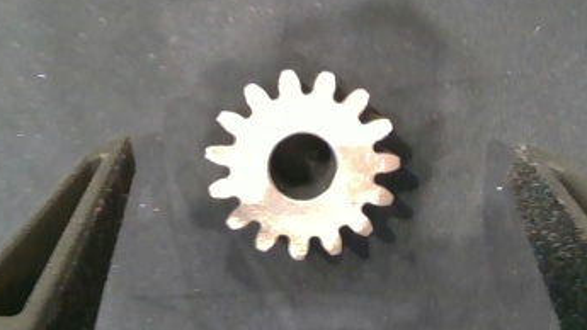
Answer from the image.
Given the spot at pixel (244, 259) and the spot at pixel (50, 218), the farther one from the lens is the spot at pixel (244, 259).
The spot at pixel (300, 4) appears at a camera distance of 14.2 centimetres.
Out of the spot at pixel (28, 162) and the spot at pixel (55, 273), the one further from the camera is the spot at pixel (28, 162).
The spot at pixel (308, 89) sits 14.5 centimetres from the camera.
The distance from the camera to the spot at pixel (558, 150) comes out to 15.0 centimetres.
